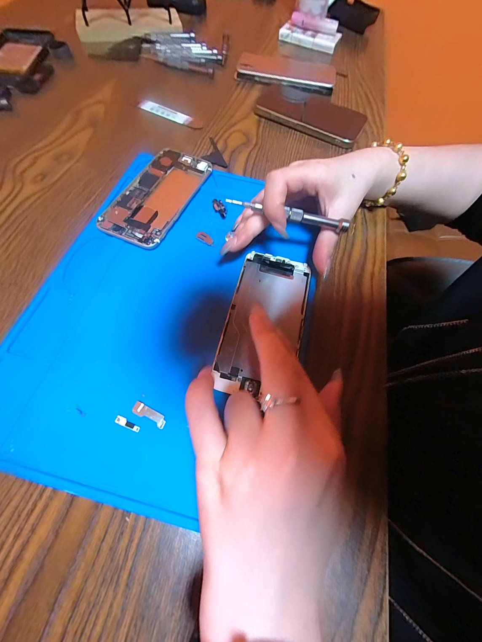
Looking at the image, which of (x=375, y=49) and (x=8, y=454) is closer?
(x=8, y=454)

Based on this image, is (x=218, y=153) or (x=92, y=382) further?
(x=218, y=153)

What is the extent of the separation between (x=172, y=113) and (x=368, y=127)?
27.2 centimetres

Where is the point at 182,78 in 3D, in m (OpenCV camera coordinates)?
(-0.089, -0.370, 0.369)

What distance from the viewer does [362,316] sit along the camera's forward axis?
0.212m

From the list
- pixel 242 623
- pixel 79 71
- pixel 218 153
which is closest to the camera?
pixel 242 623

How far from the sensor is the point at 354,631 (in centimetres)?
13.6

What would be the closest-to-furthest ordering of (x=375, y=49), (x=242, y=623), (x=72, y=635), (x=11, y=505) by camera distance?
1. (x=242, y=623)
2. (x=72, y=635)
3. (x=11, y=505)
4. (x=375, y=49)

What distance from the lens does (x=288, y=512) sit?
9.9 cm

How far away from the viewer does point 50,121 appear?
1.022ft

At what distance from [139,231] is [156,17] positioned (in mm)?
480

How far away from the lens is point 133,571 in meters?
0.140

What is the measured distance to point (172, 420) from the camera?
0.173 metres

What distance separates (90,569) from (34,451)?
7.8 cm

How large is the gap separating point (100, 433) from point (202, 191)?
0.249 m

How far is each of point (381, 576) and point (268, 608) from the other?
0.099m

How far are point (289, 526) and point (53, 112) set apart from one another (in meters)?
0.500

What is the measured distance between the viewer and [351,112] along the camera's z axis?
1.115 ft

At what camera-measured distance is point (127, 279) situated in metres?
0.218

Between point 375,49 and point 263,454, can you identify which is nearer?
point 263,454

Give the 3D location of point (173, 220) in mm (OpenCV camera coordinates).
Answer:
(-67, -101, 241)

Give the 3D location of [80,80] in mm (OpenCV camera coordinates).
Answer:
(-238, -355, 357)

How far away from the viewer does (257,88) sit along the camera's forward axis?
369 mm
